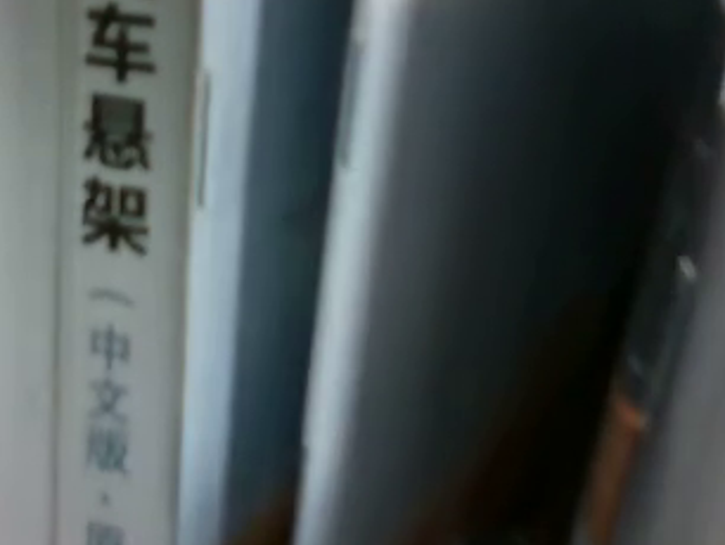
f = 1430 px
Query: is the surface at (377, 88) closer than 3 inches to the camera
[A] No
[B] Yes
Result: A
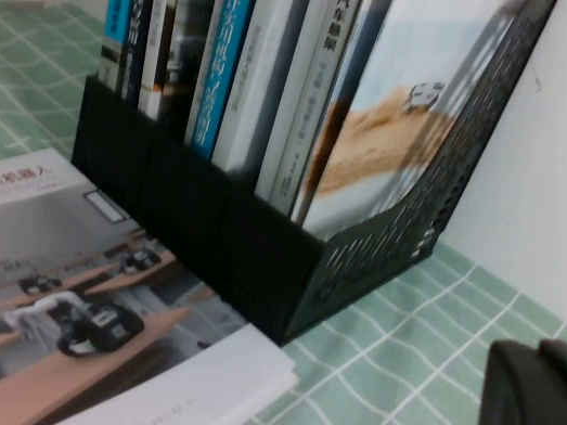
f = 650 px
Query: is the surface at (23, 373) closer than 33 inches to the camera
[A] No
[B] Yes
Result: B
